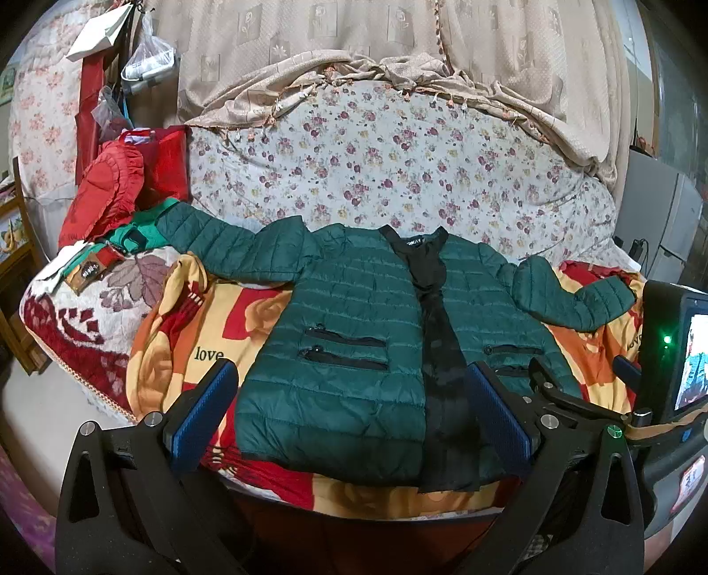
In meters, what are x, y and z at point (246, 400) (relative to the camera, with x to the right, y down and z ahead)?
(-0.114, 0.121, 0.267)

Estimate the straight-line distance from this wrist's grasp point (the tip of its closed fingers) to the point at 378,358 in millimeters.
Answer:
219

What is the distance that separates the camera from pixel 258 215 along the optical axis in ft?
2.28

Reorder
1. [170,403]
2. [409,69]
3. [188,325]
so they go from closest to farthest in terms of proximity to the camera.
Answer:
[170,403]
[188,325]
[409,69]

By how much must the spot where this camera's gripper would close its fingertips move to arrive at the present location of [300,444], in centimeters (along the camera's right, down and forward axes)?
(-5.1, 12.2, 11.2)

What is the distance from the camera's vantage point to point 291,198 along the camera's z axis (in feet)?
2.31

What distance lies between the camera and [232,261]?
538 mm

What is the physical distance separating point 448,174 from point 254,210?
1.794 ft

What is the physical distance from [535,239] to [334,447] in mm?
783

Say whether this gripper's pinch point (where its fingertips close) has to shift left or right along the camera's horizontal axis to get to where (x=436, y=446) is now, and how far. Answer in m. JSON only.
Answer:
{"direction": "right", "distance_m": 0.091}

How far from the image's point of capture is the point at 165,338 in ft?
1.15

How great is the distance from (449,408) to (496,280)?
1.182 feet

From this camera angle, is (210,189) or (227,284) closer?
(227,284)

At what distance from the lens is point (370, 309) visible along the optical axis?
431mm

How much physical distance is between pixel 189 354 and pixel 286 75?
2.499ft

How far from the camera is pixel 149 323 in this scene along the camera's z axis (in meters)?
0.35

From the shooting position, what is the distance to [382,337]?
0.38 meters

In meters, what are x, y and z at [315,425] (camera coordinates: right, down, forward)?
(-0.036, 0.141, 0.258)

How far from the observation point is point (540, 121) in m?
0.57

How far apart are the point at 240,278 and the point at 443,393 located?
0.43 m

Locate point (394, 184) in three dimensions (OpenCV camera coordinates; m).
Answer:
(0.119, -0.283, 0.686)

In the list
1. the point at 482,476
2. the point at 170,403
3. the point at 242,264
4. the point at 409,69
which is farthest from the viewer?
the point at 409,69

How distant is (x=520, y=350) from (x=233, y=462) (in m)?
0.43

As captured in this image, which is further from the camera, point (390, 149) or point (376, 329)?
point (390, 149)

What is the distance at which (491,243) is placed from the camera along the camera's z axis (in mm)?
680

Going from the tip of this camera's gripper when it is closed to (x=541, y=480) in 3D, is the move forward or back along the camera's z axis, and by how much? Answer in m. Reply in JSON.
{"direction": "back", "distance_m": 0.089}

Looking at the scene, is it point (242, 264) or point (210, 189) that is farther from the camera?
point (210, 189)
